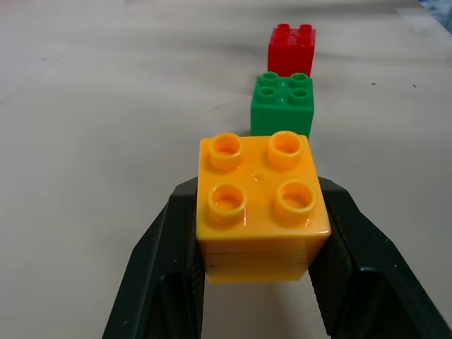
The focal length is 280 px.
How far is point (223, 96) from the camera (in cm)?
22.9
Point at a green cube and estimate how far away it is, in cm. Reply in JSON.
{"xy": [283, 100], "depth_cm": 15.0}
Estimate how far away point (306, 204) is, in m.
0.069
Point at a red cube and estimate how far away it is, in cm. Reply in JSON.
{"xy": [291, 45], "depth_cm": 19.6}
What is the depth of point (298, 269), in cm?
7.9
